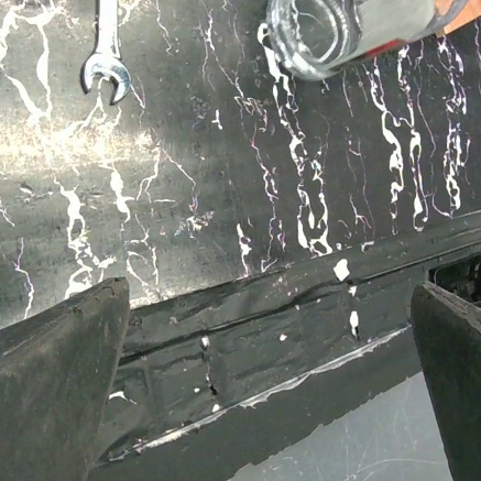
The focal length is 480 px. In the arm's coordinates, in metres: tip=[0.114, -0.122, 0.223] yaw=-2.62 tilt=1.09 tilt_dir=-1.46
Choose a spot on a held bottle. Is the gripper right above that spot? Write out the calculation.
Held bottle: pixel (346, 15)
Going straight down, the gripper lands at: (76, 280)
Offset right in the image ≈ 0.203 m
Offset up in the image ≈ 0.231 m
Image right, in the arm's axes = (cos(yaw), sin(yaw)) = (cos(-2.62), sin(-2.62)) = (-0.867, -0.498)
Image up, in the arm's axes = (-sin(yaw), cos(yaw)) = (0.498, -0.867)
Move = offset right × image right + offset up × image up = 0.203 × (-0.867, -0.498) + 0.231 × (0.498, -0.867) = (-0.061, -0.301) m
Target = tip + move = (0.114, -0.122) + (-0.061, -0.301) = (0.053, -0.423) m
Distance to move = √((-0.061)² + (-0.301)²) = 0.307 m
Lined up (within 0.02 m)? 0.307 ≥ 0.02, so no
